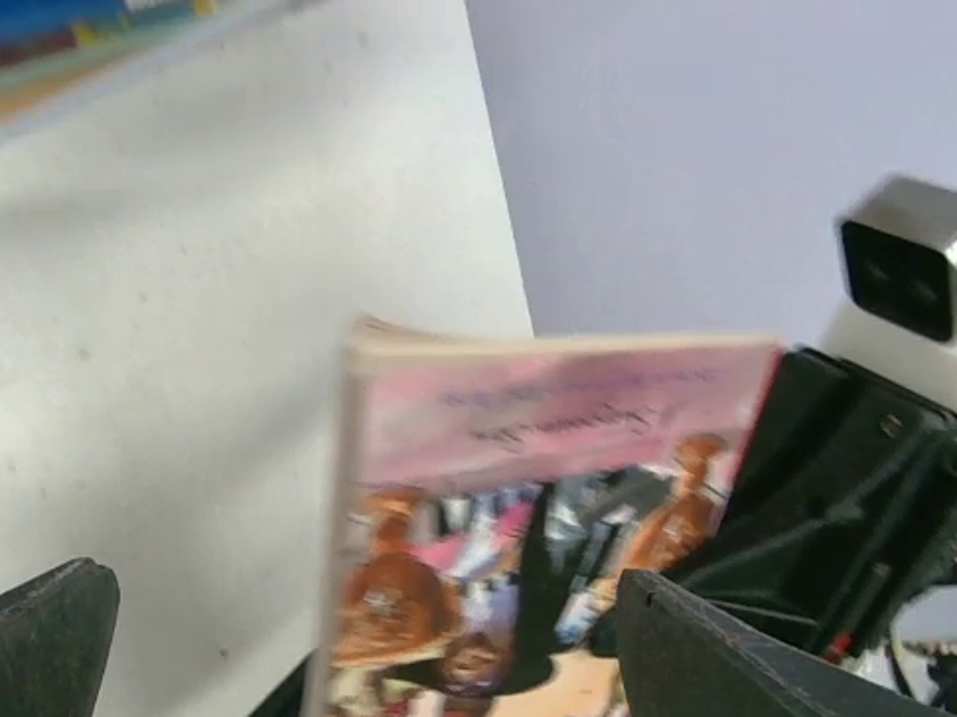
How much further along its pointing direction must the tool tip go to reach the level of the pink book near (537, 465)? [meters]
About 0.062 m.
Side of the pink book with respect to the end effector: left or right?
Right.
